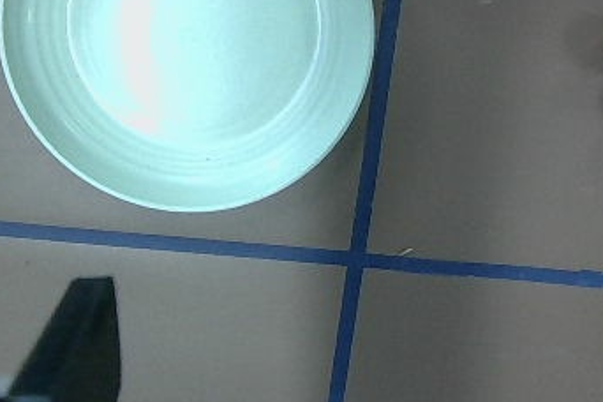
The pale mint plate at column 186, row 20 sits 0.446 m from the camera.
Laterally, the pale mint plate lies away from the gripper tips by 0.082 m left.
